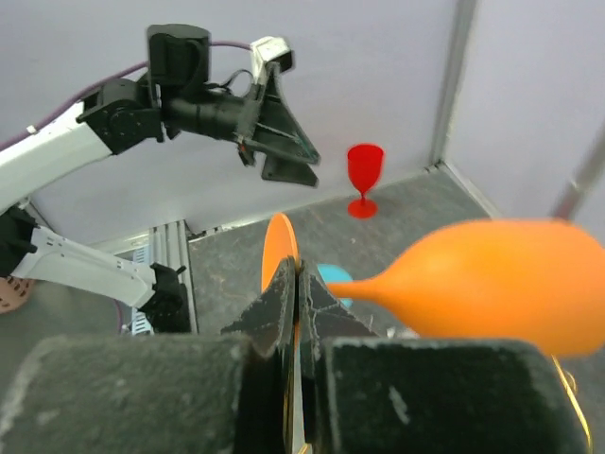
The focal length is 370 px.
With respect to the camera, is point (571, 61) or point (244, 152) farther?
point (571, 61)

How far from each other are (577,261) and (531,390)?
19.2 centimetres

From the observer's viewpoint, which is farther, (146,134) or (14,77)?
(14,77)

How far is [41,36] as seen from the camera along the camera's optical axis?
2.006 ft

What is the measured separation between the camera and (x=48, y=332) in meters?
0.752

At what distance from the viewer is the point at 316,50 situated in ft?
2.515

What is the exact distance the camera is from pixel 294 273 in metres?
0.128

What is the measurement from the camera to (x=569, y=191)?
2.132ft

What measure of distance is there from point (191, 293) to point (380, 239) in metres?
0.437

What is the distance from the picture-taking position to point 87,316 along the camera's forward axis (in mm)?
772

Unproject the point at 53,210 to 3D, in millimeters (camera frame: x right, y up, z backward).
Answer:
(-566, 40, -831)

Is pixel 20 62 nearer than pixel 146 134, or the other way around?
pixel 146 134

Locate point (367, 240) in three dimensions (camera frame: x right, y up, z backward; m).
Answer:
(0.150, -0.029, -0.853)

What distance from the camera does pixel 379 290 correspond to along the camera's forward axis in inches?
7.41

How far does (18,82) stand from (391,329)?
31.77 inches

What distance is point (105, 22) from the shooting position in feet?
2.049

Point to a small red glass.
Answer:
(364, 175)

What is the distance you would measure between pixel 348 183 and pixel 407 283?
87.3 cm
